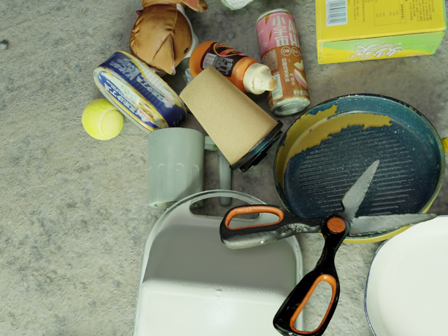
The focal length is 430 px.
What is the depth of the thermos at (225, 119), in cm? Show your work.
Edge pixels: (183, 88), (265, 155)
Physical span parallel to the image plane ≈ 14.4 cm
Apparent span = √((265 - 183)² + (155 - 88)²) = 106 px
Depth = focal length · physical span / apparent span = 430 · 14.4 / 106 = 58.4 cm
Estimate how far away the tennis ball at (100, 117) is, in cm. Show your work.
Edge pixels: (81, 119), (124, 119)
Physical span parallel to the image plane ≈ 6.8 cm
Apparent span = 124 - 81 = 43 px
Depth = focal length · physical span / apparent span = 430 · 6.8 / 43 = 68.0 cm
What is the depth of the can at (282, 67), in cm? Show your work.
Edge pixels: (273, 10), (291, 115)
Physical span parallel to the image plane ≈ 15.4 cm
Apparent span = √((291 - 273)² + (115 - 10)²) = 107 px
Depth = focal length · physical span / apparent span = 430 · 15.4 / 107 = 61.9 cm
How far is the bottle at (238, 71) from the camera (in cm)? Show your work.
Edge pixels: (190, 56), (276, 81)
Physical span parallel to the image plane ≈ 12.8 cm
Apparent span = √((276 - 190)² + (81 - 56)²) = 90 px
Depth = focal length · physical span / apparent span = 430 · 12.8 / 90 = 61.2 cm
